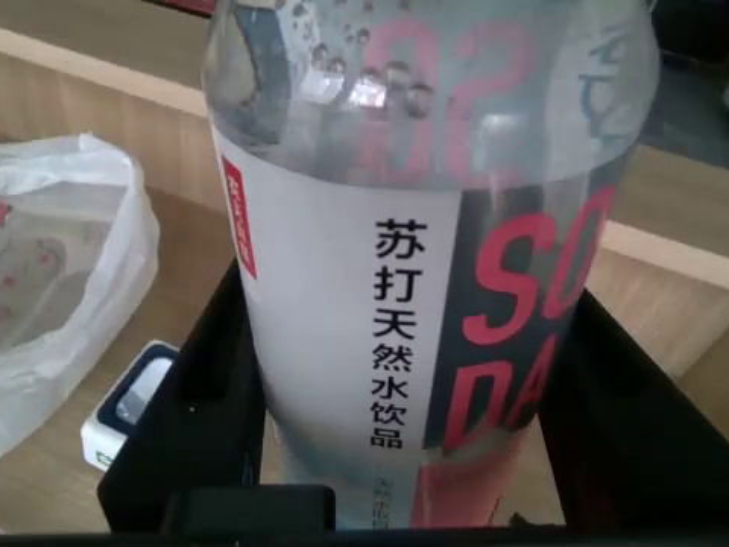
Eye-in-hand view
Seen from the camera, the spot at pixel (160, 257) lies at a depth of 62 cm.
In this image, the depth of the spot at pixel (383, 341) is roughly 7 cm.
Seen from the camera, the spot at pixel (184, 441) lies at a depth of 7 cm.
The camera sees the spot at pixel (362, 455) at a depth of 9 cm.
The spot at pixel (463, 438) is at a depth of 9 cm.
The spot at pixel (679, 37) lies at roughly 359 cm from the camera.
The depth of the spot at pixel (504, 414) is 9 cm.
